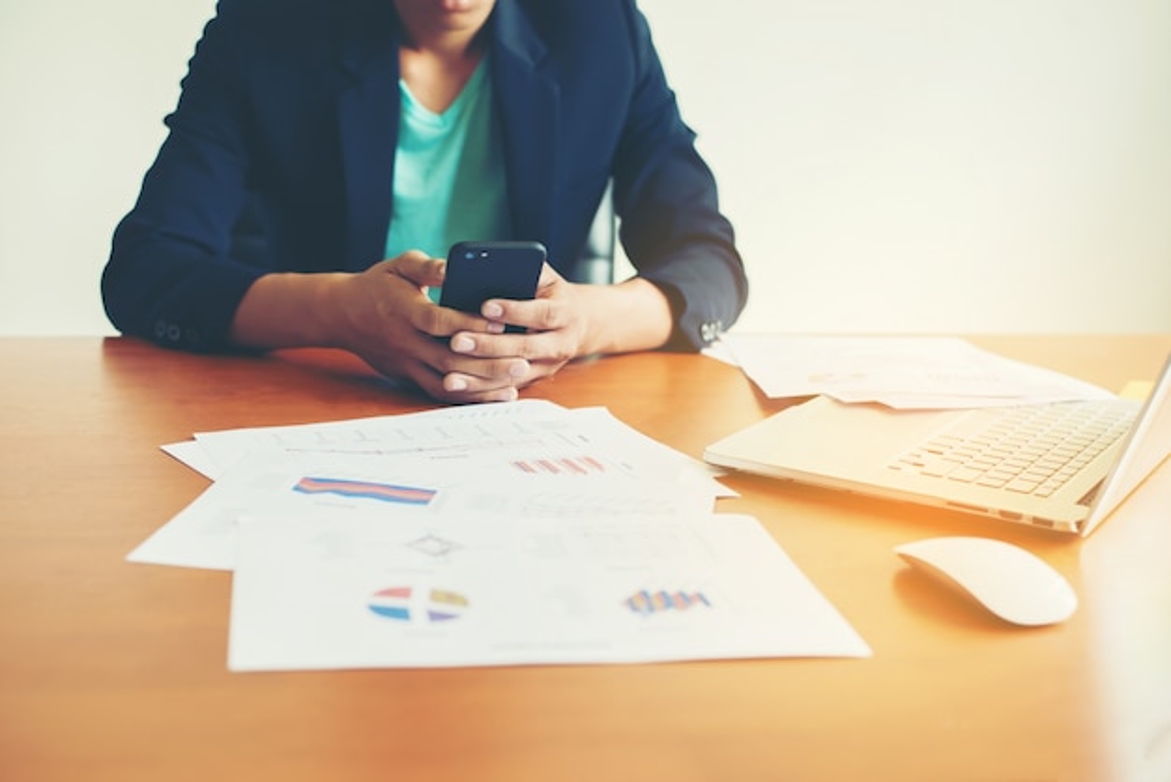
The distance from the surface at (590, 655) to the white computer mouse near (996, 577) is 22 cm.
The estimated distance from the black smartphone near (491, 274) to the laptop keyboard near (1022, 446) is 38 cm.
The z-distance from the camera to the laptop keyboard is 104 cm.
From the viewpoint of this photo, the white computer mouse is 84 cm away.
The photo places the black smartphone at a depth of 115 cm.
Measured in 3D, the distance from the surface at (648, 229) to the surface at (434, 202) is 21 cm.
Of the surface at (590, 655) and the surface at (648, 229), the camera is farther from the surface at (648, 229).
